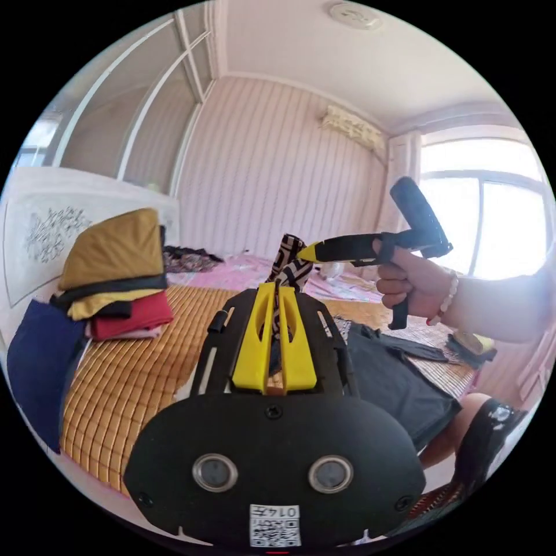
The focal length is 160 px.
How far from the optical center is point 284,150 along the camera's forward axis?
172.6 cm

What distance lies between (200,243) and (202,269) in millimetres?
1022

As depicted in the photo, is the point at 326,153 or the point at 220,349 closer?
the point at 220,349

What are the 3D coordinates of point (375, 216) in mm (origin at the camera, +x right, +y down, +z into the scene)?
(1595, -1111, 2309)

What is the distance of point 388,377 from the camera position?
1.481ft

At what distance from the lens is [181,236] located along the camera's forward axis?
74.83 inches

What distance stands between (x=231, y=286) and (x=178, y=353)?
0.651 m

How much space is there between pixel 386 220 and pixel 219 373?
9.457 feet

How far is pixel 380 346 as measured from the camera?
63.9 centimetres

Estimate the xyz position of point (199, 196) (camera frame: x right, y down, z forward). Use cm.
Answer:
(-101.8, -111.0, 176.6)

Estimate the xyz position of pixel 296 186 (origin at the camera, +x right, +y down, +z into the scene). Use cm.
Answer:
(22.4, -129.5, 195.7)

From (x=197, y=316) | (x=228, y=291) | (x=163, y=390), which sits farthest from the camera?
(x=228, y=291)

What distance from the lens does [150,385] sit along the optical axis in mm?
285

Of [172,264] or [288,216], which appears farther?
[288,216]

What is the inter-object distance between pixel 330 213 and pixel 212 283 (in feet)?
6.435

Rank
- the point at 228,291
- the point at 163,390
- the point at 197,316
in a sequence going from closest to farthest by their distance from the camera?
the point at 163,390 → the point at 197,316 → the point at 228,291

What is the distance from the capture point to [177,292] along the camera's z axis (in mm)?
792

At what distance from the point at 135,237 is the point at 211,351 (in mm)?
567

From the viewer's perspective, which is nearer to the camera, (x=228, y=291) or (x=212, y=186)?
(x=228, y=291)

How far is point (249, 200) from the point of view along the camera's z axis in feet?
6.342

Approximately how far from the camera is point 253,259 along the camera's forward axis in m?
1.971

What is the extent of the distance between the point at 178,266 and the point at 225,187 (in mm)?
1299

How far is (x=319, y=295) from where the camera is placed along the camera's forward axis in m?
1.200
